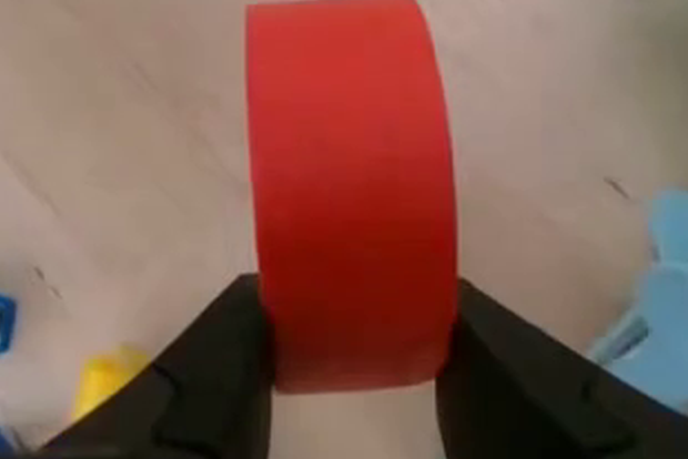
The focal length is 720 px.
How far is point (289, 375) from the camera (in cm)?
9.2
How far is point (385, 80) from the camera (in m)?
0.09
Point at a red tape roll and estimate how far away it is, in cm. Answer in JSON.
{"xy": [349, 134], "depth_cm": 8.3}
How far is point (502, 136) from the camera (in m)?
0.17
